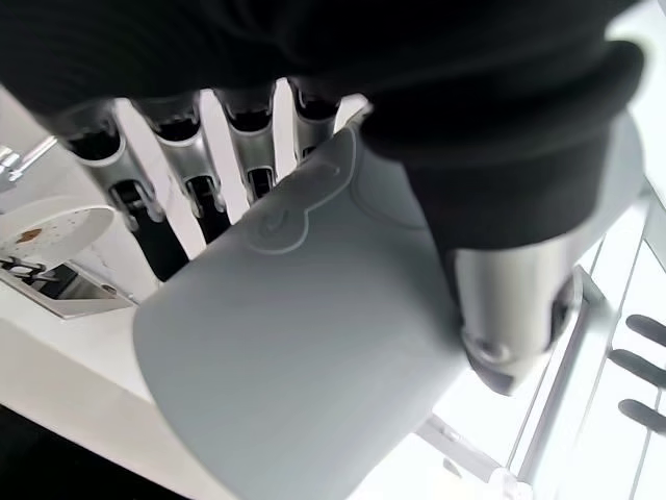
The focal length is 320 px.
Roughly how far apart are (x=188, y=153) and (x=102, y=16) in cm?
8.5

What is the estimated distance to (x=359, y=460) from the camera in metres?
0.106

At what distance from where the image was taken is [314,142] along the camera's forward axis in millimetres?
153

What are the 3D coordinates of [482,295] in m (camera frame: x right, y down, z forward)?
(0.038, 0.006, 0.087)

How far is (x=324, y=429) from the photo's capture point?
0.333ft

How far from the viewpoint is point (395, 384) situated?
0.348 ft

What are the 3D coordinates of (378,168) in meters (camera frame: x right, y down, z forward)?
(0.012, -0.032, 0.102)

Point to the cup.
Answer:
(302, 355)

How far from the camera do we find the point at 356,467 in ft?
0.347

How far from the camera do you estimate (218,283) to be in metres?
0.106

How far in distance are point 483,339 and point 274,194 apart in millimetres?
82

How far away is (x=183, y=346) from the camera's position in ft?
0.333

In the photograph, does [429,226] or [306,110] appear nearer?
[429,226]

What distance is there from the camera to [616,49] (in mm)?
48

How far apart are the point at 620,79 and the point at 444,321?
0.076 m

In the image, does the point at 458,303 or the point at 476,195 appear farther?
the point at 458,303

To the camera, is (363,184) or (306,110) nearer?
(363,184)

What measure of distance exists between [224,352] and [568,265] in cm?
9.8
